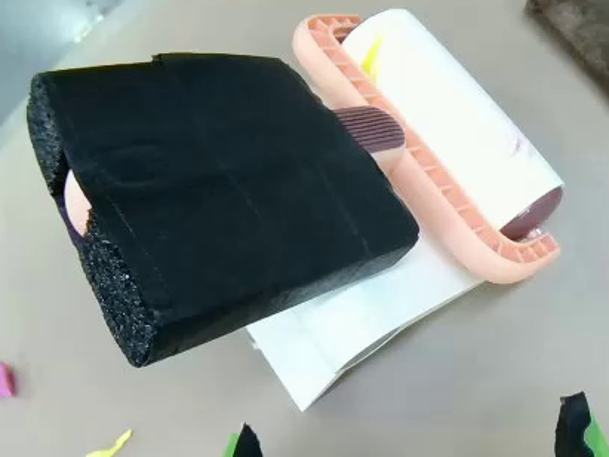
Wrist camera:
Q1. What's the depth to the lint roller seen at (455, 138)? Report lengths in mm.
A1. 189 millimetres

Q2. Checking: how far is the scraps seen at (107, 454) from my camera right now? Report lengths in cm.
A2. 26.6 centimetres

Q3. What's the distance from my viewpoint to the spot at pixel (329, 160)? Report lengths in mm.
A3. 150 millimetres

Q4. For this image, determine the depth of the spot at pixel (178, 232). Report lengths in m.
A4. 0.113 metres

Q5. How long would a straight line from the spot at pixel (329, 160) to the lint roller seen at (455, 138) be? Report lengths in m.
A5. 0.063 metres

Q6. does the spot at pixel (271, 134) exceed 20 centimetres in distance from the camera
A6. no

